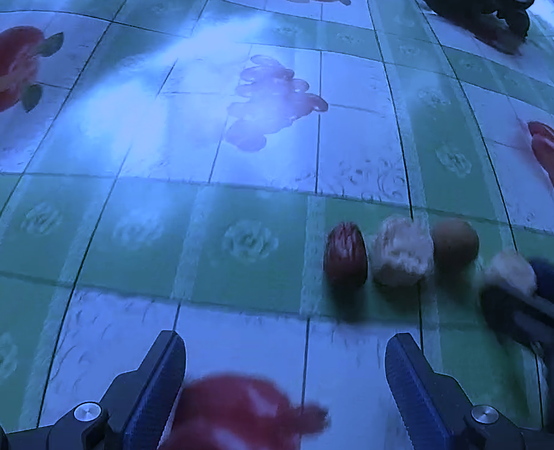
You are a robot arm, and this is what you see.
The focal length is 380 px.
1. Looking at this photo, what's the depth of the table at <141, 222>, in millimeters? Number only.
158
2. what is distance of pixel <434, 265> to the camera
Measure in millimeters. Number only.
157
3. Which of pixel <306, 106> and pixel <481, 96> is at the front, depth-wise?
pixel <306, 106>
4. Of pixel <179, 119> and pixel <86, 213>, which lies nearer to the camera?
pixel <86, 213>
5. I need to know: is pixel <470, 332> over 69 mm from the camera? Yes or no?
yes
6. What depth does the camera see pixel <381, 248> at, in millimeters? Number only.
145
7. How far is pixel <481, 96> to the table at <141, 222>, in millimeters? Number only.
252
